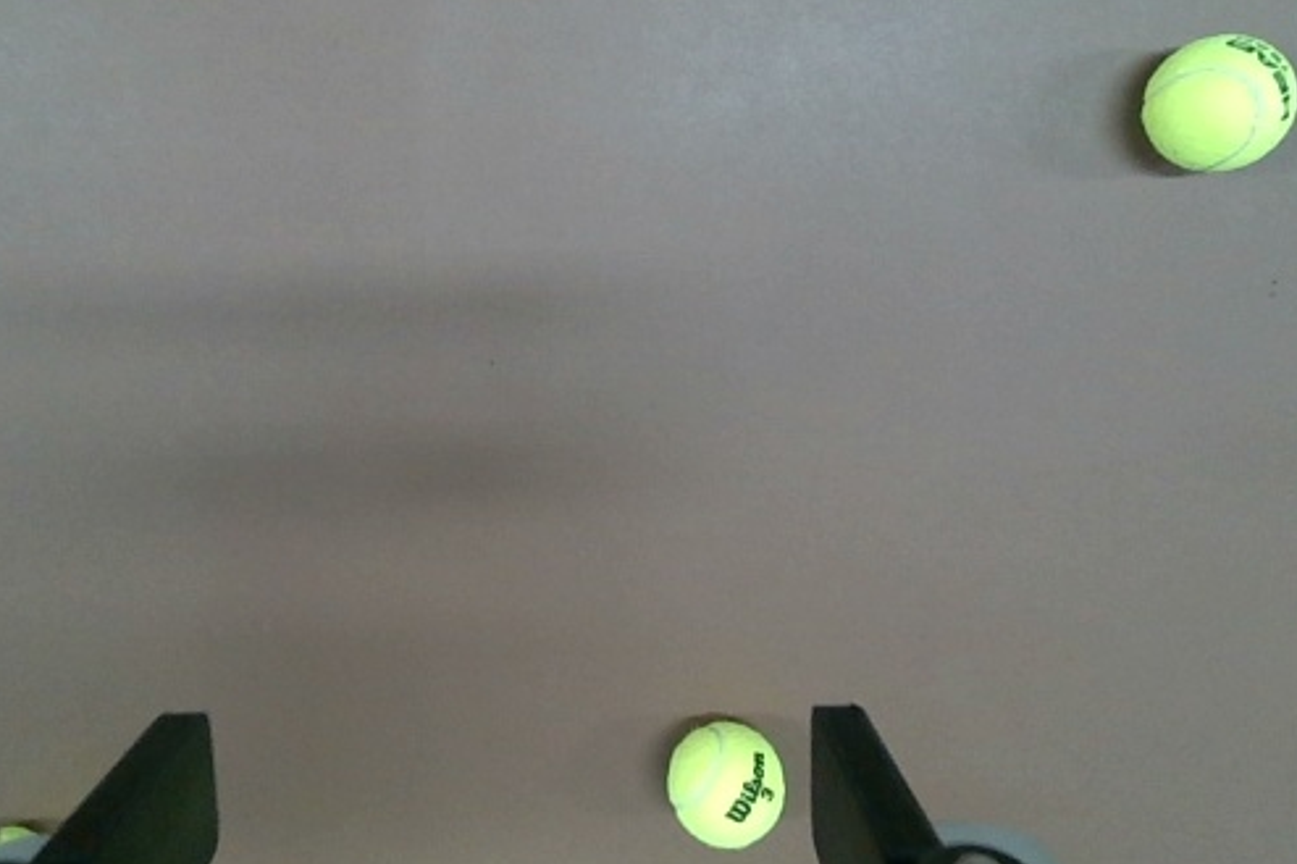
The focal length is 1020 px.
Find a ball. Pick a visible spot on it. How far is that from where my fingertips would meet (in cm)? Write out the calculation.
Where the fingertips would meet: pixel (513, 723), depth ≈ 16.4 cm
Ball: pixel (1219, 106), depth ≈ 48.1 cm
Forward = object depth − fingertip depth = 48.1 − 16.4 = 31.7 cm
Right of the fingertips ≈ 31.6 cm
Down from the fingertips ≈ -17.8 cm
Distance = √(forward² + right² + down²) = √(31.7² + 31.6² + (-17.8)²) = 48.2 cm
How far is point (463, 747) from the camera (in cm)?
63.4
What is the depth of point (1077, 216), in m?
0.55
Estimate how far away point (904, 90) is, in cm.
54.0
